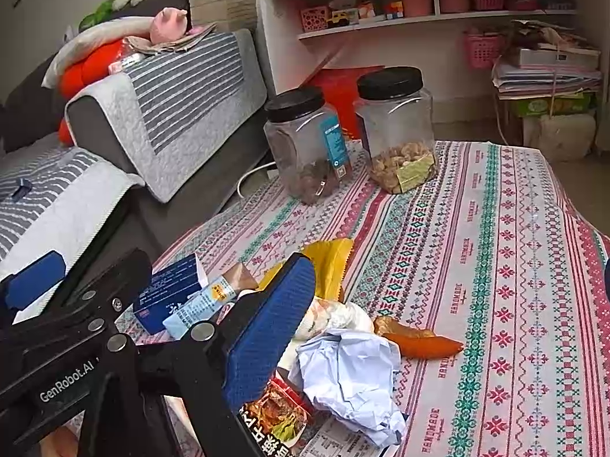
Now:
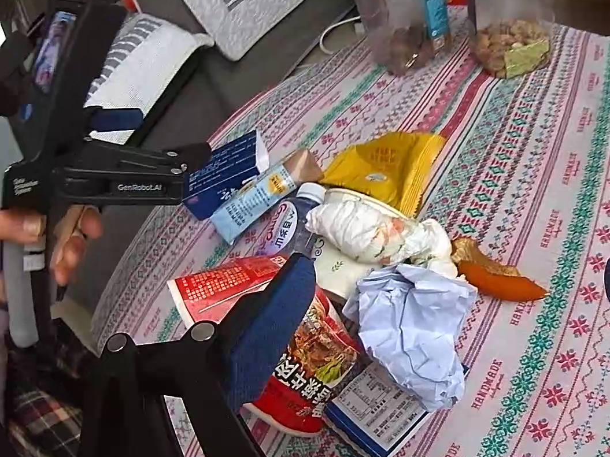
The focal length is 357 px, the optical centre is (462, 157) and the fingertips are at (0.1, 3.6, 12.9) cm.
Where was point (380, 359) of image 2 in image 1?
[324, 403]
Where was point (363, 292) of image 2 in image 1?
[301, 353]
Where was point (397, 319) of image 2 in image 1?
[334, 374]
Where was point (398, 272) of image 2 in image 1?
[327, 334]
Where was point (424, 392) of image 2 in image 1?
[364, 420]
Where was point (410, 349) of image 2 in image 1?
[350, 398]
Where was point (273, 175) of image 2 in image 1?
[215, 285]
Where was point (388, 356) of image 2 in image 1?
[330, 401]
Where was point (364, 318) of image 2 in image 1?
[305, 373]
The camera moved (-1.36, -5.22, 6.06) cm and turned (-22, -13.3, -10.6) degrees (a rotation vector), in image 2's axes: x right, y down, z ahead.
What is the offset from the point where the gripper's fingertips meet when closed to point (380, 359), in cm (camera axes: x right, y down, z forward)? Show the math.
Match in image 1: (324, 403)
Lens distortion: too large to triangulate
Depth by eye ≈ 17.5 cm
Right of the camera ≈ -4.6 cm
Down from the camera ≈ 11.4 cm
Offset = (right, down, depth) − fingertips = (-4.6, 11.4, 17.5) − (0.1, 3.6, 12.9) = (-4.7, 7.8, 4.6) cm
Would closing now pinch that exact spot? no
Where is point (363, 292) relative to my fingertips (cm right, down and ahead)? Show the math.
Match in image 1: (301, 353)
Lens distortion: too large to triangulate
Depth by eye ≈ 19.8 cm
Right of the camera ≈ -6.0 cm
Down from the camera ≈ 8.1 cm
Offset = (right, down, depth) − fingertips = (-6.0, 8.1, 19.8) − (0.1, 3.6, 12.9) = (-6.1, 4.5, 6.9) cm
Would closing now pinch that exact spot? no
